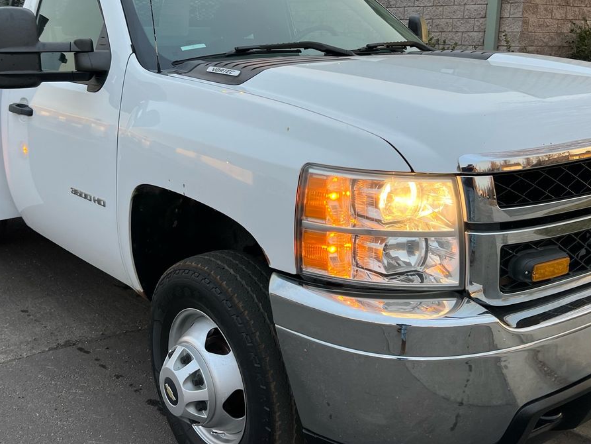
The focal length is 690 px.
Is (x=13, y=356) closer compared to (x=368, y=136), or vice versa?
(x=368, y=136)

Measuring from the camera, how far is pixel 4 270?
5.13 m

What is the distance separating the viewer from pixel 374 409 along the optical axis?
198cm

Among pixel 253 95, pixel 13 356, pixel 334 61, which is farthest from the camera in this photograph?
pixel 13 356

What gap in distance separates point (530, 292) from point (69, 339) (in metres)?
2.88

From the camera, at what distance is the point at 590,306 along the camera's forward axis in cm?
211

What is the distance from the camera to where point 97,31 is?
327 centimetres

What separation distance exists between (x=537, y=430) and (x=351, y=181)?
93 centimetres

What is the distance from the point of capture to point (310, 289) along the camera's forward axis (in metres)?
2.04

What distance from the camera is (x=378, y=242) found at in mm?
1956

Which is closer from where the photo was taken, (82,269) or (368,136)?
(368,136)

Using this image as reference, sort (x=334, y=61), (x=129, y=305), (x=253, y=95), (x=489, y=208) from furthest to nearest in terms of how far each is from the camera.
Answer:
1. (x=129, y=305)
2. (x=334, y=61)
3. (x=253, y=95)
4. (x=489, y=208)

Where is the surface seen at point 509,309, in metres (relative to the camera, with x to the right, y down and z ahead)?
(0.61, 0.25, 1.98)

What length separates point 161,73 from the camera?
110 inches

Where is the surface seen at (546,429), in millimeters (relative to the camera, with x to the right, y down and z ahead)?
(759, 625, 2113)

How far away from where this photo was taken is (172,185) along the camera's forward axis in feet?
8.49

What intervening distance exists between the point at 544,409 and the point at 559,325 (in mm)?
247

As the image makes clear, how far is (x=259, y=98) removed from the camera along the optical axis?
91.3 inches

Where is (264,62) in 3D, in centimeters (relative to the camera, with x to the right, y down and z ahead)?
(-12, -64, 273)

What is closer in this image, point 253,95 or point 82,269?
point 253,95

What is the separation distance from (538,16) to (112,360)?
23.7ft

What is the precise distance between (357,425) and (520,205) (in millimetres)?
785

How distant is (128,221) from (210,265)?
2.14 feet
